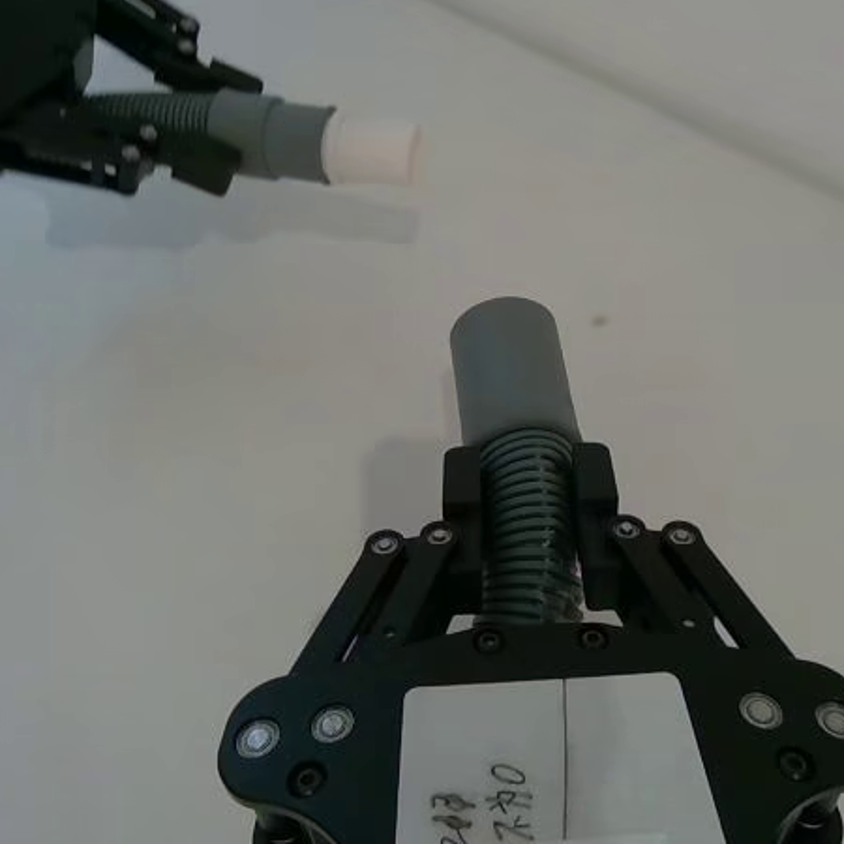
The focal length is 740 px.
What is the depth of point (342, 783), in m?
0.096
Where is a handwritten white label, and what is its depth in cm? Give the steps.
Location: (533, 769)
Opposite edges: (402, 758), (700, 758)
Apparent span = 700 − 402 = 298 px
Real span ≈ 4.1 cm
Depth = focal length × real span ÷ apparent span = 740 × 4.1 ÷ 298 = 10.2 cm
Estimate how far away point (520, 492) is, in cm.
16.9
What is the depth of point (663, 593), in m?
0.139
